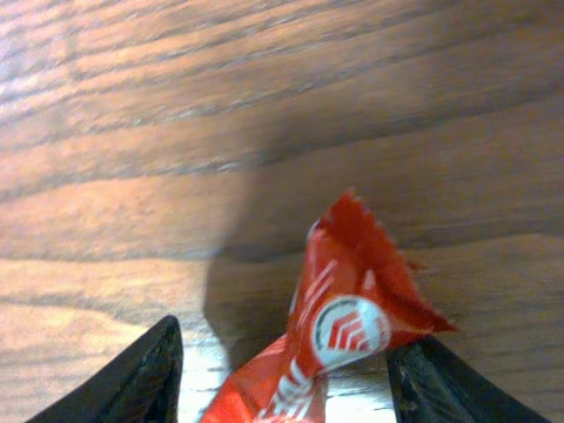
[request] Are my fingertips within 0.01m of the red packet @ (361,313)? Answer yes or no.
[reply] No.
